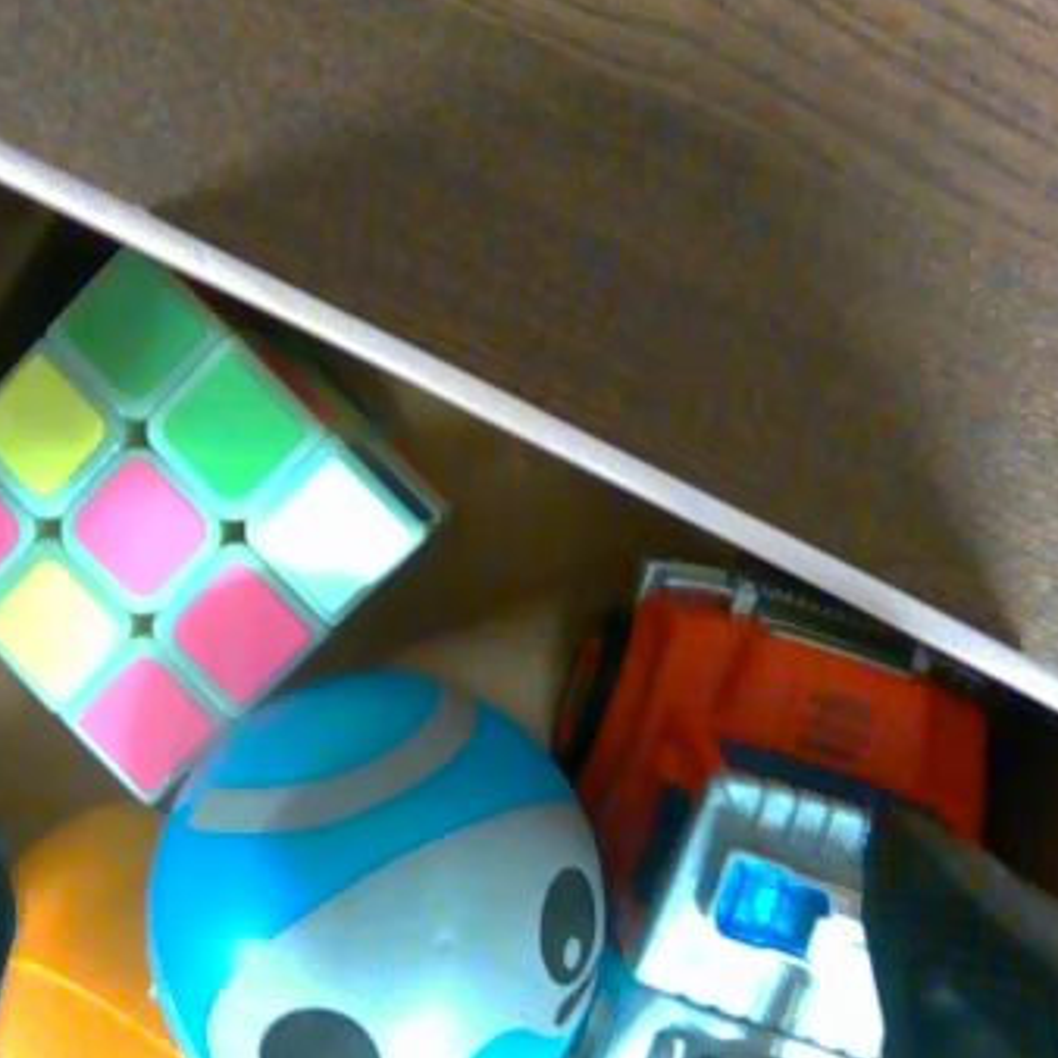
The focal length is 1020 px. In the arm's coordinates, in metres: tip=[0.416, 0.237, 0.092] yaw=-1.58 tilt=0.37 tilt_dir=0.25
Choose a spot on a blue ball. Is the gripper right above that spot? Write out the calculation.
Blue ball: at (374, 881)
Where the gripper would land: (434, 766)
Error right in the image ≈ -0.007 m
Error up in the image ≈ -0.011 m
Image right, in the arm's axes = (cos(yaw), sin(yaw)) = (cos(-1.58), sin(-1.58)) = (-0.009, -1.000)
Image up, in the arm's axes = (-sin(yaw), cos(yaw)) = (1.000, -0.009)
Move = error right × image right + error up × image up = -0.007 × (-0.009, -1.000) + (-0.011) × (1.000, -0.009) = (-0.011, 0.007) m
Target = tip + move = (0.416, 0.237) + (-0.011, 0.007) = (0.405, 0.244) m
Length of the move = √((-0.011)² + 0.007²) = 0.013 m
Lined up (within 0.02 m)? 0.013 < 0.02, so yes
